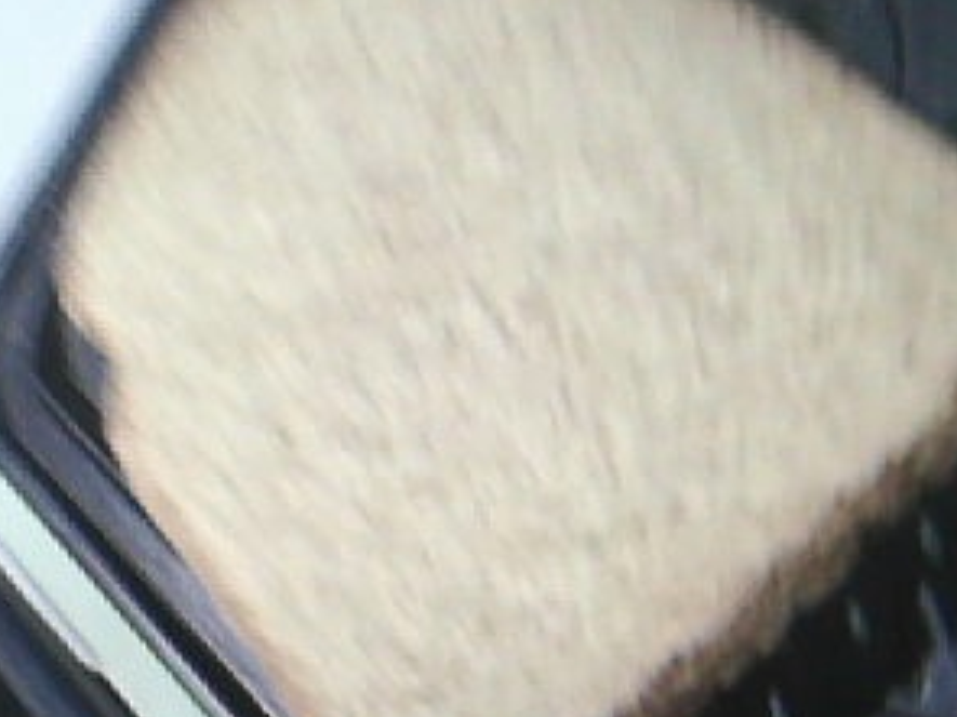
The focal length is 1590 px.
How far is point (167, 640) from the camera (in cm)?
24.3
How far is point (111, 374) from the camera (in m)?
0.248
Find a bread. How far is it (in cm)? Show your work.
Location: (536, 313)
Edge pixels: (203, 578), (783, 30)
Size in the image = √((783 − 203)² + (578 − 30)²) = 798 px
Physical size ≈ 10.2 cm
Depth = focal length × physical size ÷ size in the image = 1590 × 10.2 ÷ 798 = 20.3 cm
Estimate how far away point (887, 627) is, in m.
0.184
